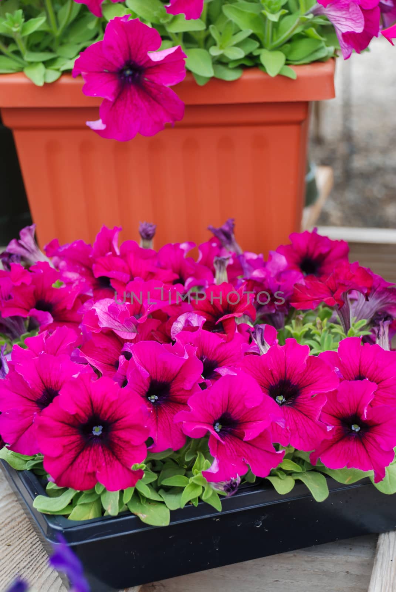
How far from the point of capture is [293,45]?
76 cm

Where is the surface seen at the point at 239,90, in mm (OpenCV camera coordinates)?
(53, -264, 754)

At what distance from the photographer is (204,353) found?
54 cm

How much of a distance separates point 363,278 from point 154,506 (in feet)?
1.03

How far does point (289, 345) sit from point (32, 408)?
0.76 ft

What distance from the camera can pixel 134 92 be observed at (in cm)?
68

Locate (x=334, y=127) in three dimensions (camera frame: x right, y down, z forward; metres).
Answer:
(0.76, -0.93, 3.25)

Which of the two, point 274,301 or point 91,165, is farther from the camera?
point 91,165

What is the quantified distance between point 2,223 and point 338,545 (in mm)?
868

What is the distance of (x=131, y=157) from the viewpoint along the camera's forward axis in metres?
0.85

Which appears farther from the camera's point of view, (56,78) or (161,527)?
(56,78)

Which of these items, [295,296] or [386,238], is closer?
[295,296]

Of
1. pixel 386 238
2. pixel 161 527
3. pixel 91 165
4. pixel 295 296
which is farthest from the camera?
pixel 386 238

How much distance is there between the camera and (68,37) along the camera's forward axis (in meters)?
0.80

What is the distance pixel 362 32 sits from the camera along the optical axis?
2.22ft

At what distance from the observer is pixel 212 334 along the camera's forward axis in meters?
0.53

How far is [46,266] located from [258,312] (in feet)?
0.81

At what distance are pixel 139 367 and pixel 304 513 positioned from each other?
20cm

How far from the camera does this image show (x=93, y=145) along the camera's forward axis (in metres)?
0.84

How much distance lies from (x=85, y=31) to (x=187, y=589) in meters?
0.69

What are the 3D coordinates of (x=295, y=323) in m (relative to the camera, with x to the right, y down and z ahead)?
(0.11, 0.03, 0.69)

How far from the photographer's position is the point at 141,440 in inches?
18.4

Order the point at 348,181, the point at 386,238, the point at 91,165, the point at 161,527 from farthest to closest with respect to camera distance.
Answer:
the point at 348,181, the point at 386,238, the point at 91,165, the point at 161,527
